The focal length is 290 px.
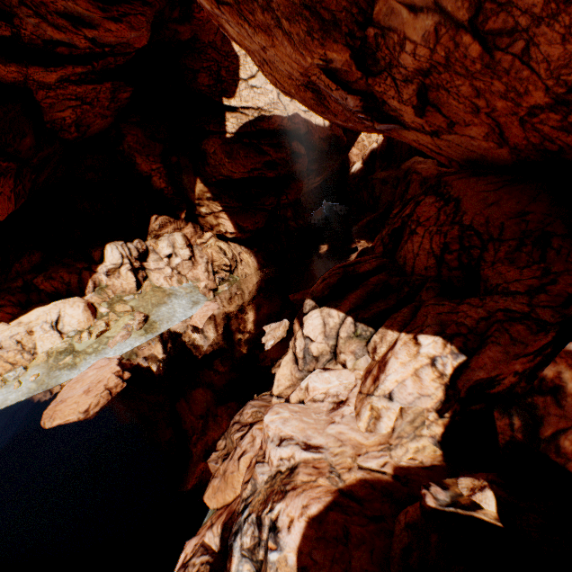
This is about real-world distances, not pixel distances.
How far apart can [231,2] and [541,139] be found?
1116cm

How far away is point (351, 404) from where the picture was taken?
8177mm

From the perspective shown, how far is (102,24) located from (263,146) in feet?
45.8

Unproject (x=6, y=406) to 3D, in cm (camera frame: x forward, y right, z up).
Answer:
(1739, -1684, -723)

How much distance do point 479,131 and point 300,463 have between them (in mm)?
10296

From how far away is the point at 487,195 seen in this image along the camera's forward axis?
8909 millimetres

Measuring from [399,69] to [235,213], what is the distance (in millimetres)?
22407

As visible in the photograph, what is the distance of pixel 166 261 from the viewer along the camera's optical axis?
26.7 m

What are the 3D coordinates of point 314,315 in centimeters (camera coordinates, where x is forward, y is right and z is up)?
(1069, 106, -108)

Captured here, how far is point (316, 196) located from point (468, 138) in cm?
5143

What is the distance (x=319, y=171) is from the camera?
35.8 m

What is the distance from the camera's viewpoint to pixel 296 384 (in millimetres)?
11359

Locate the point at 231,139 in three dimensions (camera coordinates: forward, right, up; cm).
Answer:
(2639, -499, 1345)

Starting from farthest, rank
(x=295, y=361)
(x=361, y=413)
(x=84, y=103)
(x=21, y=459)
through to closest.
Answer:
(x=84, y=103) → (x=21, y=459) → (x=295, y=361) → (x=361, y=413)

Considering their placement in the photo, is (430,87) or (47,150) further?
(47,150)

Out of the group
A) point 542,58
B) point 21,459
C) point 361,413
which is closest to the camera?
point 542,58

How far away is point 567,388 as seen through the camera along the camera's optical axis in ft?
12.5

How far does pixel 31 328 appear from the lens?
20.3m

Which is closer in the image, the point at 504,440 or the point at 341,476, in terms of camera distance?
the point at 504,440

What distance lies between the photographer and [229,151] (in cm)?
2619

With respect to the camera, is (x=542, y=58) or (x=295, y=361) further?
(x=295, y=361)

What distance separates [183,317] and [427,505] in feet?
73.8

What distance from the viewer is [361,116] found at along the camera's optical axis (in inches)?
506
